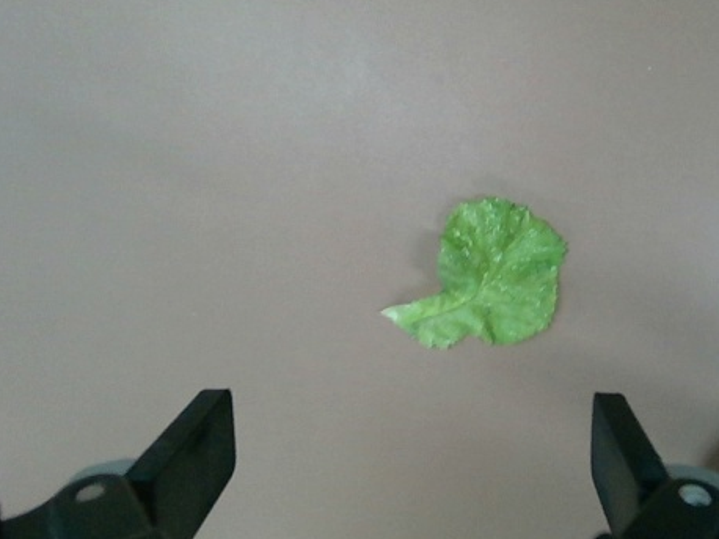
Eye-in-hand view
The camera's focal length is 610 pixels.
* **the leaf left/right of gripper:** right
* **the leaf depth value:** 53.6 centimeters
